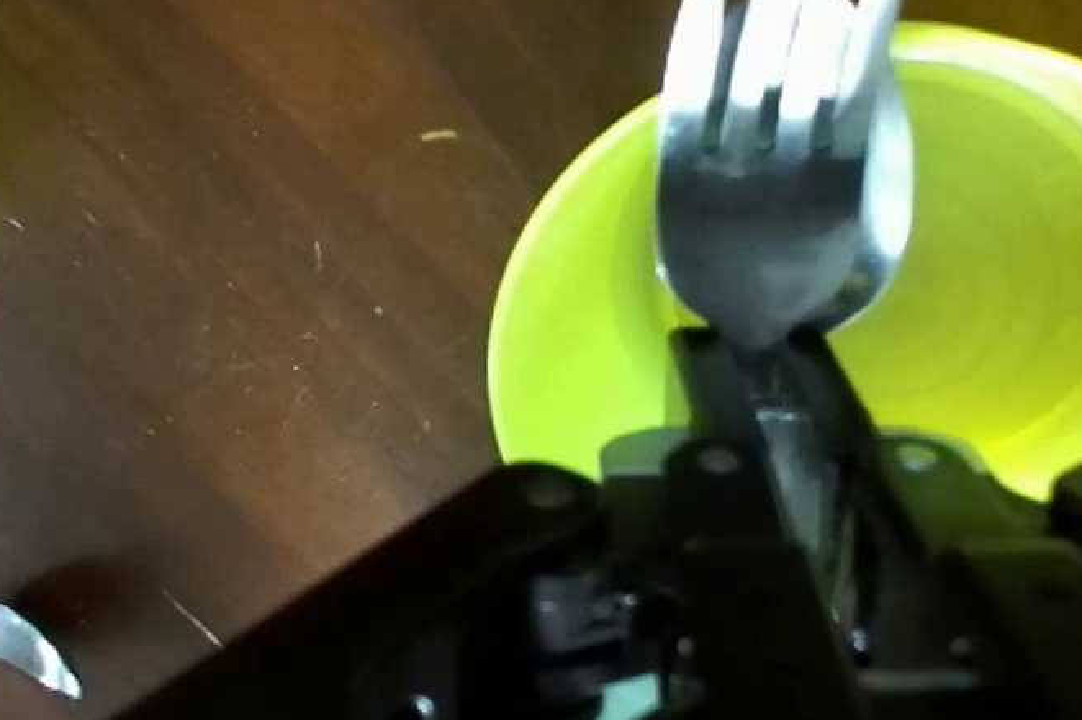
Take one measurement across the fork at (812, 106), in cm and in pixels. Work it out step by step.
Actual span ≈ 3.3 cm
Opposite edges: (658, 101), (905, 110)
Apparent span = √((905 − 658)² + (110 − 101)²) = 247 px
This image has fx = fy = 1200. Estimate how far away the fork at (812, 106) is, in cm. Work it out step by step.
Depth = focal length × actual span / apparent span = 1200 × 3.3 / 247 = 16.0 cm
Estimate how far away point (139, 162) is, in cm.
24.3
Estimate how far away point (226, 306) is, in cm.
25.5
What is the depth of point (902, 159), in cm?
16.4
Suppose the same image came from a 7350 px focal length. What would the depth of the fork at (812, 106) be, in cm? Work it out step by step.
Depth = focal length × actual span / apparent span = 7350 × 3.3 / 247 = 98.2 cm
